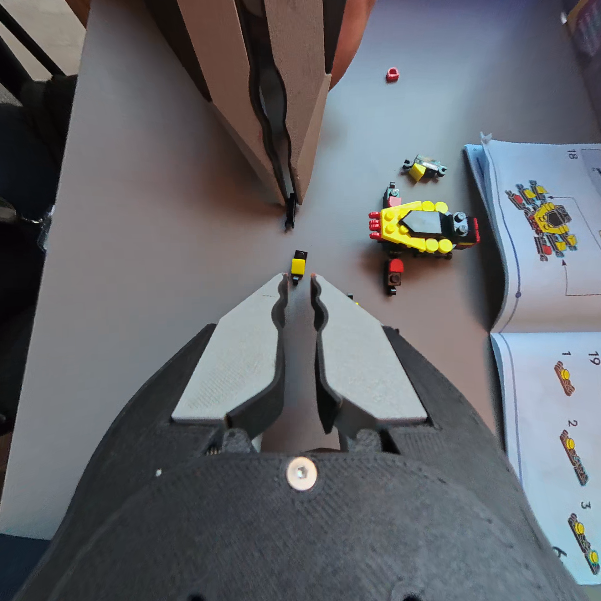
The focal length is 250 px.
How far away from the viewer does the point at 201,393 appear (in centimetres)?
7.0

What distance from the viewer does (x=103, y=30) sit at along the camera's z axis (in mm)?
189

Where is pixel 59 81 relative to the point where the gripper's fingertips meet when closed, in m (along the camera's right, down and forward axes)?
(-0.331, -0.286, 0.193)

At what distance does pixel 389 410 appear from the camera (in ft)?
0.216

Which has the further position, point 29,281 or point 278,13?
point 29,281

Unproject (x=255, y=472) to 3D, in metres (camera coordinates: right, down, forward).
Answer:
(-0.009, 0.034, 0.050)

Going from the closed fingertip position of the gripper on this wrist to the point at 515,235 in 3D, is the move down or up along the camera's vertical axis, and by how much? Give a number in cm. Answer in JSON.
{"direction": "up", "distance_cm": 2.4}

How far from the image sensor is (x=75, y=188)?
6.72 inches

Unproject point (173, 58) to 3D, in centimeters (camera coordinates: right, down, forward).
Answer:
(-9.3, -17.9, 18.6)

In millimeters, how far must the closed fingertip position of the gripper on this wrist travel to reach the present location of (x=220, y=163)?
100

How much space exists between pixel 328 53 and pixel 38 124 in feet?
1.424

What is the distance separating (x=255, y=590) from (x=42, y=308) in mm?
201

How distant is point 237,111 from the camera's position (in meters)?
0.130

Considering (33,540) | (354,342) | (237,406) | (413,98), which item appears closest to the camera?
(237,406)

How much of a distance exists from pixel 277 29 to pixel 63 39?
1665 millimetres

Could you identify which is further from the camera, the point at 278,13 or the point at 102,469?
the point at 278,13

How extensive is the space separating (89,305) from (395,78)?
0.260 meters

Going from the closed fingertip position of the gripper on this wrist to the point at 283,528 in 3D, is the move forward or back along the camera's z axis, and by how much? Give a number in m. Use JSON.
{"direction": "back", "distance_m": 0.110}

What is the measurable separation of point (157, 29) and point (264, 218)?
17.3 centimetres

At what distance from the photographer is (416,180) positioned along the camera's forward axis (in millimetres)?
172

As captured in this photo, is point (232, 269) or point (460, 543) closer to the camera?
point (460, 543)

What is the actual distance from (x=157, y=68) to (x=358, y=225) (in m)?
0.188

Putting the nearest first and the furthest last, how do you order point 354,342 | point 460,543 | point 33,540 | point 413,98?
1. point 460,543
2. point 354,342
3. point 33,540
4. point 413,98

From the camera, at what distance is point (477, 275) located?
6.37 inches

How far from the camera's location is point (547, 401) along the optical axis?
14.6 centimetres

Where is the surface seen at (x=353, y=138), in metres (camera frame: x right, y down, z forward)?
(0.037, -0.113, 0.177)

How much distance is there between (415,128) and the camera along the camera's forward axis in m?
0.178
